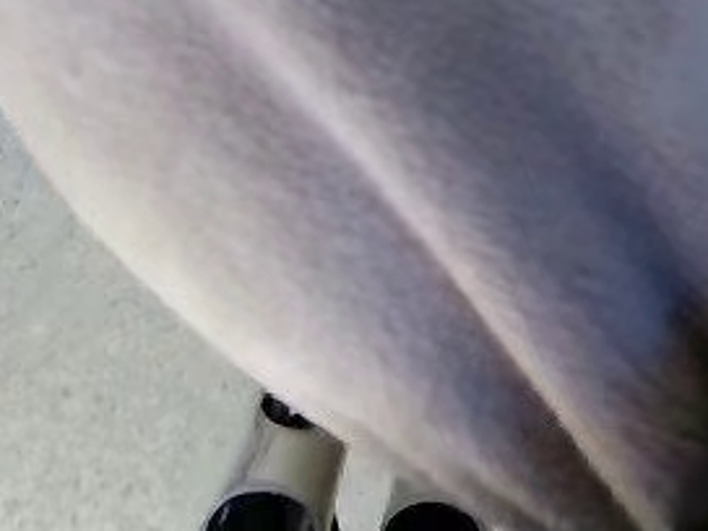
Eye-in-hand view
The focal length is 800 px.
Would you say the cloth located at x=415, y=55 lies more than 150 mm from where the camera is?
no
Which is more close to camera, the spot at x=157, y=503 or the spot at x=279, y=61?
spot at x=279, y=61
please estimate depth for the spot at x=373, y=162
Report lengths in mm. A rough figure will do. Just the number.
65
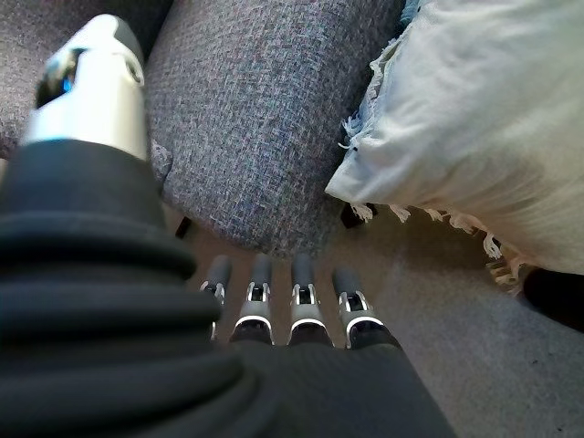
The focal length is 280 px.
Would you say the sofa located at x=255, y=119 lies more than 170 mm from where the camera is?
yes
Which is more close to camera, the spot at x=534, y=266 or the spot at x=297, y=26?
spot at x=297, y=26
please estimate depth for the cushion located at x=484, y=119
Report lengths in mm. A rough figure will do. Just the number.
237
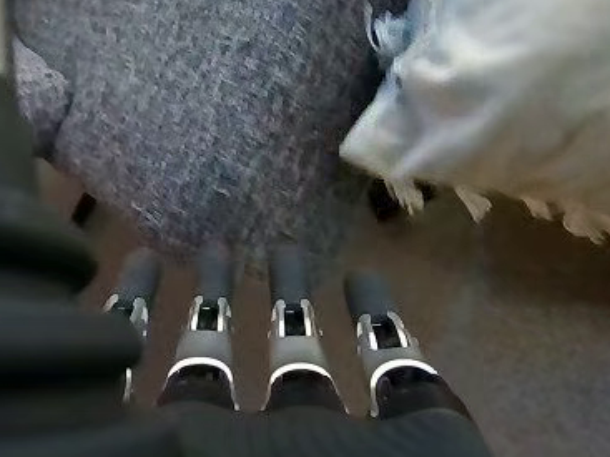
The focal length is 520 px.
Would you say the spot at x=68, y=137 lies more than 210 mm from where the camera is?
yes
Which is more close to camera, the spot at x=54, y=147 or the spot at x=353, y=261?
spot at x=54, y=147
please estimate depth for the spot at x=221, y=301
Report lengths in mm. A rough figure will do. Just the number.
134
